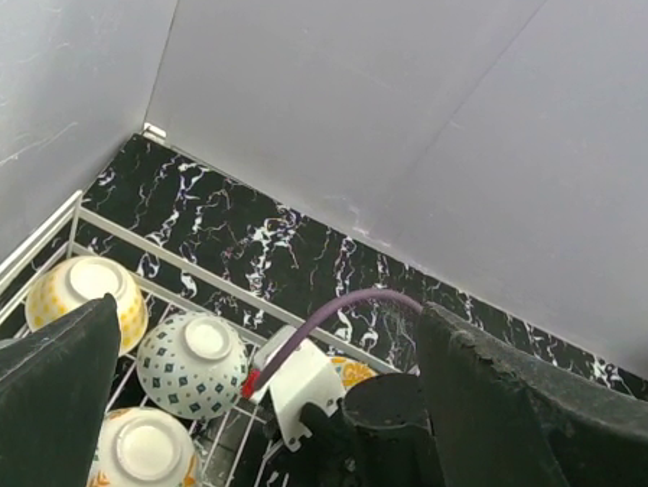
does the spot at pixel (339, 80) sit closer to the lens than the spot at pixel (140, 383) does
Yes or no? Answer: no
does the spot at pixel (344, 474) sit closer to the lens than the spot at pixel (166, 278) does
Yes or no? Answer: yes
does the spot at pixel (222, 197) sit closer to the lens than the spot at pixel (358, 369) does
Yes or no? Answer: no
Where along the depth axis is the spot at pixel (61, 460), counting from the camera in cm? Answer: 10.6 cm
Now find how far the spot at pixel (222, 197) is from the spot at pixel (140, 383). Report lengths in cm. Answer: 34.5 cm
How far is it from the spot at pixel (166, 278) over to the spot at pixel (358, 369) in cm? Answer: 26.4 cm
